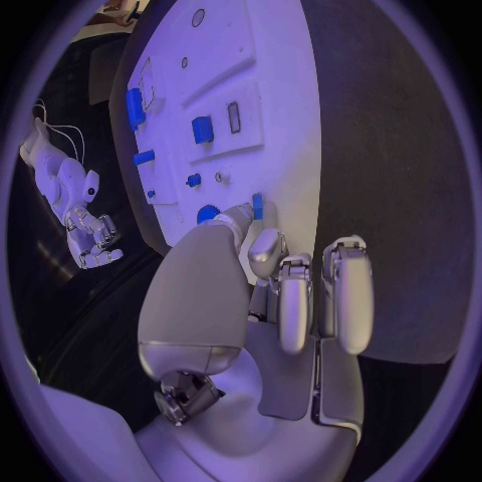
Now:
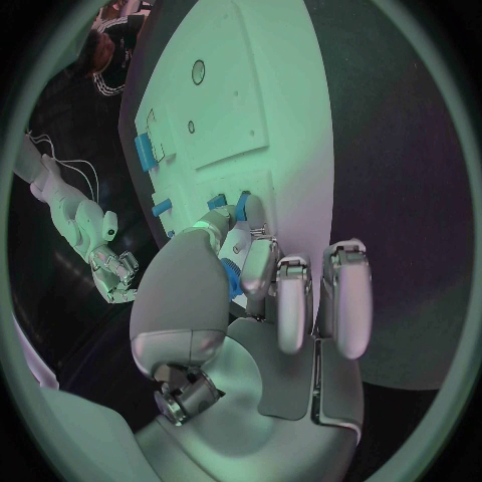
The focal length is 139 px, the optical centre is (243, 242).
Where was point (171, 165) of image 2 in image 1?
[159, 114]
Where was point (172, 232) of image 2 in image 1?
[153, 192]
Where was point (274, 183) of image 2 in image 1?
[263, 94]
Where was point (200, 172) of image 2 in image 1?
[188, 108]
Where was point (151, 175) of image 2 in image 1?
[136, 134]
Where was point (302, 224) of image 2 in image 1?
[293, 130]
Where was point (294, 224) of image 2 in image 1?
[285, 133]
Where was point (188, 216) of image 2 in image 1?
[171, 167]
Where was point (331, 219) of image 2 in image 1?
[323, 119]
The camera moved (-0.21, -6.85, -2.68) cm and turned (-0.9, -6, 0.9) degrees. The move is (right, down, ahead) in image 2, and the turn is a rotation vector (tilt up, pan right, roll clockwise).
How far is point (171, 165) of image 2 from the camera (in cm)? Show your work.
In image 1: (159, 114)
Lens distortion: too large to triangulate
Depth ≈ 21.1 cm
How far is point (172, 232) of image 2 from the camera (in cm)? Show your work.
In image 1: (153, 192)
Lens distortion: too large to triangulate
Depth ≈ 31.5 cm
